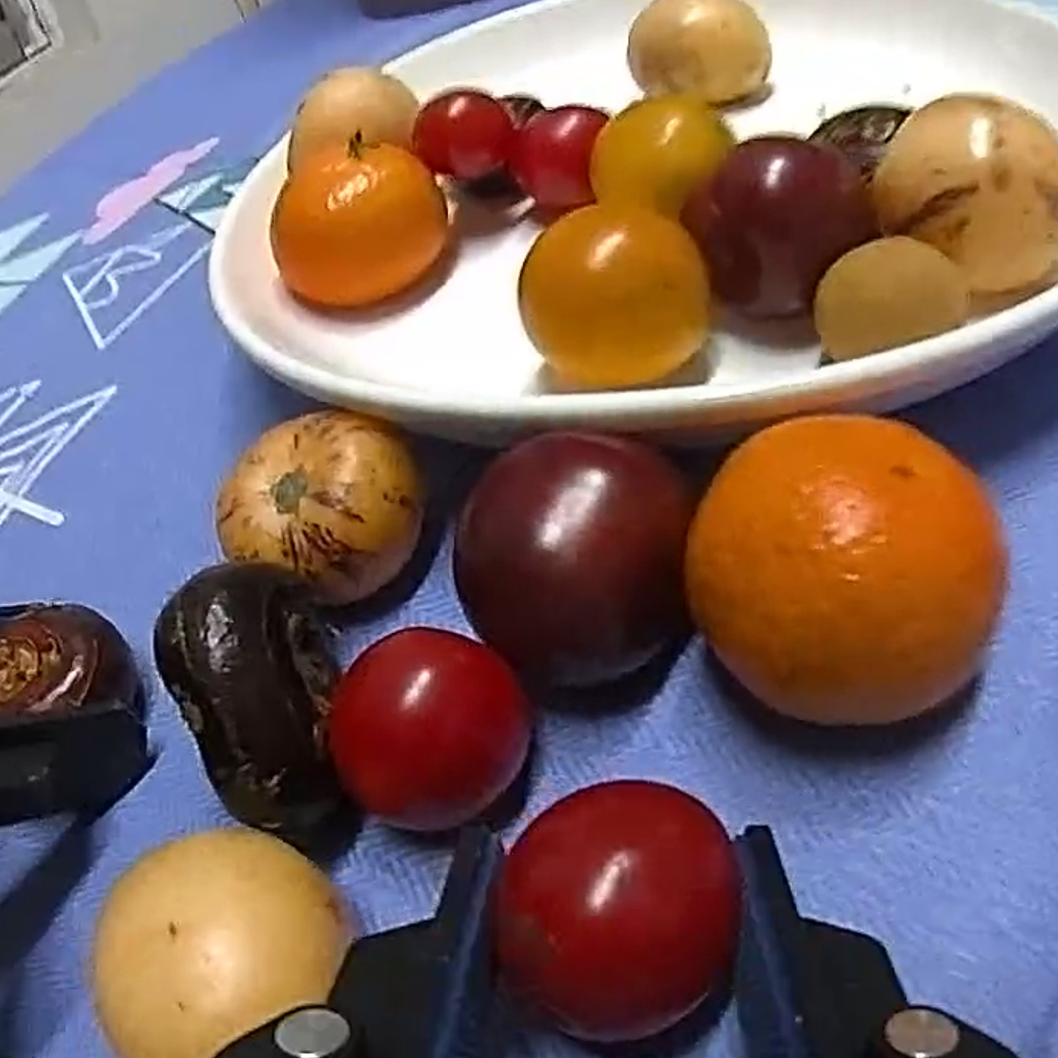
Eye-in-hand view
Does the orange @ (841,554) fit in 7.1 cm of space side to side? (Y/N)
Y
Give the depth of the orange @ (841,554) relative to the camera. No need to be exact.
12 cm
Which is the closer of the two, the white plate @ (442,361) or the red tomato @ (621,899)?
the red tomato
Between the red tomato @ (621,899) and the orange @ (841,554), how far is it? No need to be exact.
5 cm
